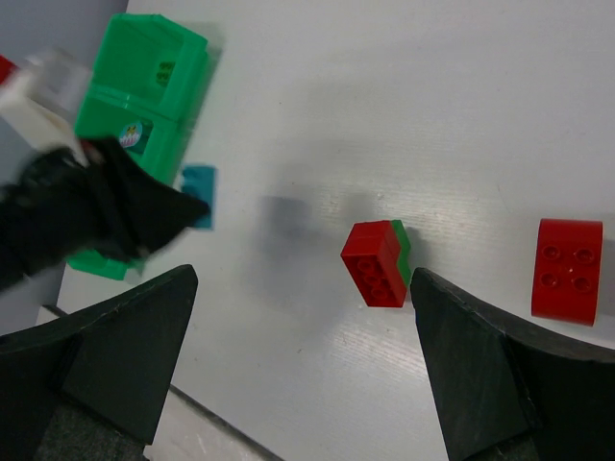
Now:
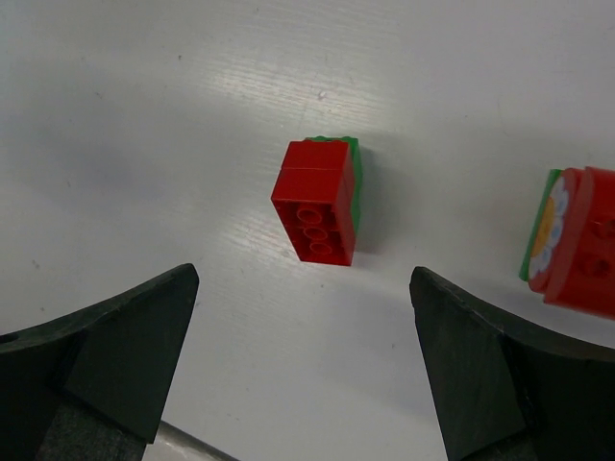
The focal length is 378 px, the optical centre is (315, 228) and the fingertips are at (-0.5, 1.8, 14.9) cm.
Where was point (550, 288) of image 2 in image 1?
[532, 304]
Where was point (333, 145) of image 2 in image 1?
[380, 222]
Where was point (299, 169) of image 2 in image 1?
[358, 237]
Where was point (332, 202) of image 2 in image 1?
[376, 254]
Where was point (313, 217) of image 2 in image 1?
[368, 267]
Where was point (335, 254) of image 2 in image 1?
[390, 298]
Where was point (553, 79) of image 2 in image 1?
[534, 168]
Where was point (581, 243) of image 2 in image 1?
[536, 265]
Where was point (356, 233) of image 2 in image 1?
[406, 286]
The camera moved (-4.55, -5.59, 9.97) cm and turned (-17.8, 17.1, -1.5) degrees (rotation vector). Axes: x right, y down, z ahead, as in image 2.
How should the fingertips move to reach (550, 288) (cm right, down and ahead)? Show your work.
Match in image 1: (532, 304)
Lens distortion: small
Without the rotation = (532, 304) rotated by (17.8, -17.1, 1.5) degrees = (398, 186)
Shift in x = 398 - 550 = -152 px
Pixels from centre = 398 - 315 = 83 px
Depth = (focal length * move right - pixels from centre * move ahead) / shift = (378 * (-4.55) - 83 * 9.97) / (-152) = (-1719.9 - 827.51) / (-152) = -2547.41 / (-152) = 16.8 cm
Right of the camera ≈ 10.6 cm
Down from the camera ≈ 2.7 cm
From the fingertips = (right, down, depth) - fingertips = (10.6, 2.7, 16.8) - (-0.5, 1.8, 14.9) = (11.1, 0.9, 1.9) cm
If I closed now, would that point be between the fingertips? no
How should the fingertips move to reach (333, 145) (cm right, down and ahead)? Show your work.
Match in image 1: (380, 222)
Lens distortion: small
Without the rotation = (380, 222) rotated by (17.8, -17.1, 1.5) degrees = (268, 100)
Shift in x = 268 - 333 = -65 px
Pixels from centre = 268 - 315 = -47 px
Depth = (focal length * move right - pixels from centre * move ahead) / shift = (378 * (-4.55) - (-47) * 9.97) / (-65) = (-1719.9 - (-468.59)) / (-65) = -1251.31 / (-65) = 19.3 cm
Right of the camera = (x - centre x) * depth / focal length = (333 - 315) * 19.3 / 378 = 0.9 cm
Down from the camera = (y - centre y) * depth / focal length = (145 - 228) * 19.3 / 378 = -4.2 cm
From the fingertips = (right, down, depth) - fingertips = (0.9, -4.2, 19.3) - (-0.5, 1.8, 14.9) = (1.4, -6.0, 4.4) cm
If I closed now, would that point be between the fingertips? no
